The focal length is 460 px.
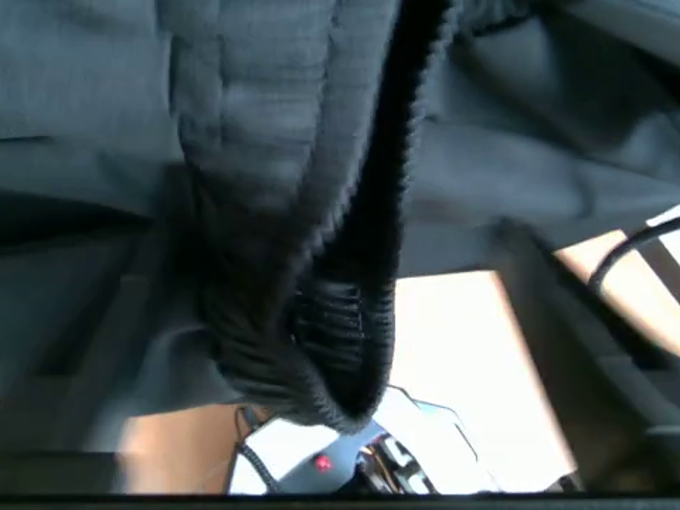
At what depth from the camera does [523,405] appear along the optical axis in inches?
54.57

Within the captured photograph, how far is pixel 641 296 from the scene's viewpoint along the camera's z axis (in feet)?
4.966

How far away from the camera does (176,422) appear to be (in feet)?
3.935

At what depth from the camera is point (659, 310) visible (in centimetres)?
151.4

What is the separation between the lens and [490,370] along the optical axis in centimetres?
138.8

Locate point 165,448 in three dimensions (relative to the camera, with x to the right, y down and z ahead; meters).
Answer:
(-0.465, 0.514, 1.190)

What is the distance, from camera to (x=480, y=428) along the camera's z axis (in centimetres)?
133.0

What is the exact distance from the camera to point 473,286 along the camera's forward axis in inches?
56.41

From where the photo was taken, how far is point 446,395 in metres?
1.328

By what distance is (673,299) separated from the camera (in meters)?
1.532
